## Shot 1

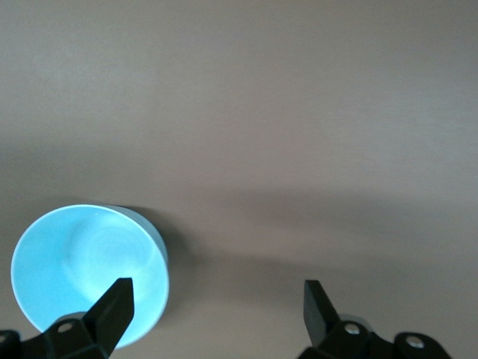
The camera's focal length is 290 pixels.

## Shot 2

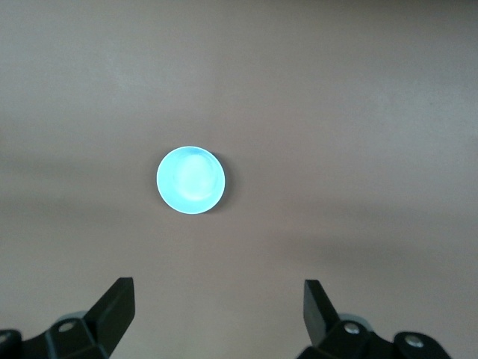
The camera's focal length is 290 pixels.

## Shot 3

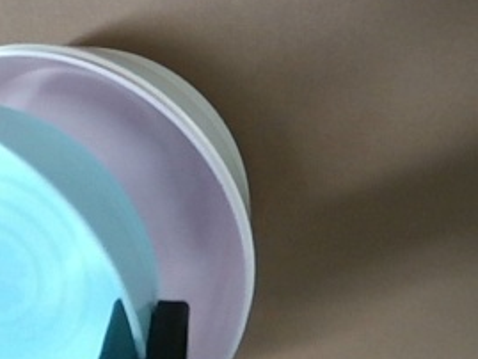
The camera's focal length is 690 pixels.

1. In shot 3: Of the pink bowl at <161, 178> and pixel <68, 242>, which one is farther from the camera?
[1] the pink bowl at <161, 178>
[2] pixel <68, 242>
1
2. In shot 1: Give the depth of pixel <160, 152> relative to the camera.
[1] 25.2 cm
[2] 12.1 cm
1
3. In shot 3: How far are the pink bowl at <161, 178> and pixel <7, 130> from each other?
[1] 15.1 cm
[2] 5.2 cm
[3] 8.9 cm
3
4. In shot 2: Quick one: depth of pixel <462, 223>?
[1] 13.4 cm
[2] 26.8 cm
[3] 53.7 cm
3
